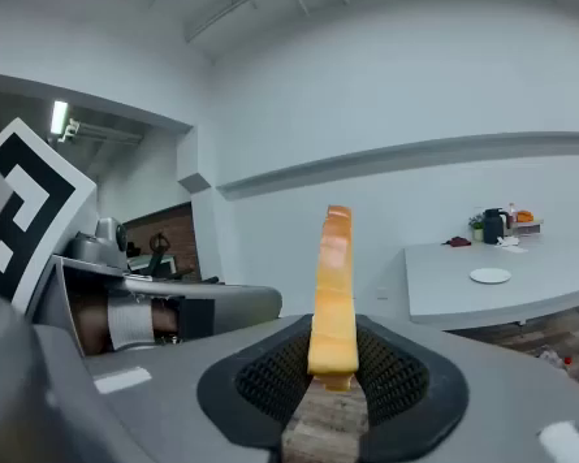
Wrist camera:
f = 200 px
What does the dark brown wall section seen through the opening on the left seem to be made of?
Brick or wood

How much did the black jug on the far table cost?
I can't tell the jug's price from the photo.

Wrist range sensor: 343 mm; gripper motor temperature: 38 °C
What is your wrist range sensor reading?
My wrist range sensor reads 343 mm.

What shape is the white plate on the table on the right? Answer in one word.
Round

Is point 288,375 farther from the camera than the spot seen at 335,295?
No

